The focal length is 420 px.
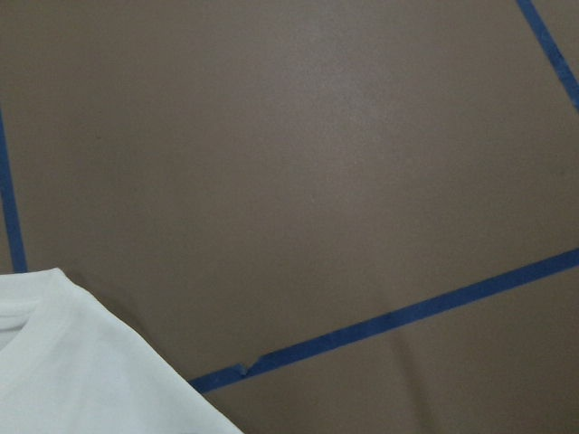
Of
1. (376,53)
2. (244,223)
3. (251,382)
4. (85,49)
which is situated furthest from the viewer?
(85,49)

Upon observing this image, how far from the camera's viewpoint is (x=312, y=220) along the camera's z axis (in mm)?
276

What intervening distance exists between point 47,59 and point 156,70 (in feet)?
0.30

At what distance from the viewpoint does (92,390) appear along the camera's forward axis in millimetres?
259

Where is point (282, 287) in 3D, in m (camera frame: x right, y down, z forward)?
(-0.005, 0.046, 0.266)

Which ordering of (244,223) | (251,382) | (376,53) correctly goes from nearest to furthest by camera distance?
(251,382), (244,223), (376,53)

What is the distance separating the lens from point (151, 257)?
27.9 centimetres

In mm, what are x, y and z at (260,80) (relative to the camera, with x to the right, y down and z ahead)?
(-22, -98, 304)

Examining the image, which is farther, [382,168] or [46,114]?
[46,114]

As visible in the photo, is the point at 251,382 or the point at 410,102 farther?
the point at 410,102

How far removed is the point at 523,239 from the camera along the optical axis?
0.26 meters

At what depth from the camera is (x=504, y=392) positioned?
0.791ft

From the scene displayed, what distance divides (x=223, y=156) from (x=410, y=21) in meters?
0.17

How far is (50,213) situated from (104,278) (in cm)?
6.4

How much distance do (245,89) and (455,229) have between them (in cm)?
17.4

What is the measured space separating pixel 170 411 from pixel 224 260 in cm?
9.5

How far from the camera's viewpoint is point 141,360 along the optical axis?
0.853ft

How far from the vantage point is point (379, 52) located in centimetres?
30.2

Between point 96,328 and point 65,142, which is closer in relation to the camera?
point 96,328

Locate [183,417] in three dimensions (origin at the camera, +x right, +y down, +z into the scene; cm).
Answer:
(-6.4, 12.0, 24.8)

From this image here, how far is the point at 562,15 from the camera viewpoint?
11.66 inches

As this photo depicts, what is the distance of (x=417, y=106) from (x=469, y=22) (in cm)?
7.8

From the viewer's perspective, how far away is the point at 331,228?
0.27m
